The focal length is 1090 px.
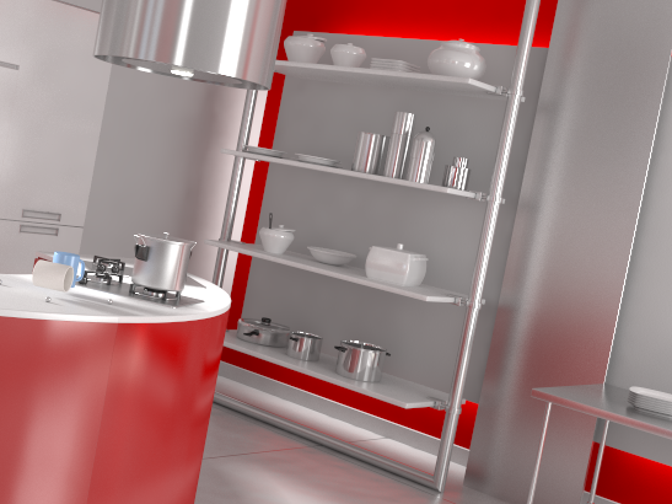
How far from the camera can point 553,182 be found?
209 inches

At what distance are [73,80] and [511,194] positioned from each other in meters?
2.37

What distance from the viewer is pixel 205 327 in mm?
3517

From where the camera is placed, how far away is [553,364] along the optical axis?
17.3 feet

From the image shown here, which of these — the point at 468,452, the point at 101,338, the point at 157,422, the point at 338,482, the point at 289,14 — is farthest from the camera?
the point at 289,14

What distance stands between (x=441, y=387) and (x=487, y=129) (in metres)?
1.34

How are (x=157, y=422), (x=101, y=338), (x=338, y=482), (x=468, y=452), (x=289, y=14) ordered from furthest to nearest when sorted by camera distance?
(x=289, y=14)
(x=468, y=452)
(x=338, y=482)
(x=157, y=422)
(x=101, y=338)

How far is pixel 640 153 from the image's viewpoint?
507 centimetres

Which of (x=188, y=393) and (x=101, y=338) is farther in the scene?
(x=188, y=393)

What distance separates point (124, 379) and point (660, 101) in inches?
117

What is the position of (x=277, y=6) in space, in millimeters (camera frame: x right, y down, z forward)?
(-203, -846, 3736)

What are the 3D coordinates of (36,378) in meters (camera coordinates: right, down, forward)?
(-0.82, 0.34, 2.92)

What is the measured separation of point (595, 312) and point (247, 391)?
2394 millimetres

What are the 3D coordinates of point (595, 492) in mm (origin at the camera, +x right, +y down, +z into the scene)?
(1163, 1083, 5069)

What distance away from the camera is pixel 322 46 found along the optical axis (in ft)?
19.3

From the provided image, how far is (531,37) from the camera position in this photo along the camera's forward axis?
16.9 ft

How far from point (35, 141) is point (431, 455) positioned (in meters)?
2.72

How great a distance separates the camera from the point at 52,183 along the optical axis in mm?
5743

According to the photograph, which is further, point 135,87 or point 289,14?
point 289,14

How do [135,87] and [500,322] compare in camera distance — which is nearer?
[500,322]

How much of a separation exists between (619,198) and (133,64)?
2398mm

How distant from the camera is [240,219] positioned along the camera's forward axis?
6.97 metres

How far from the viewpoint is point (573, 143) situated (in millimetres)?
5268
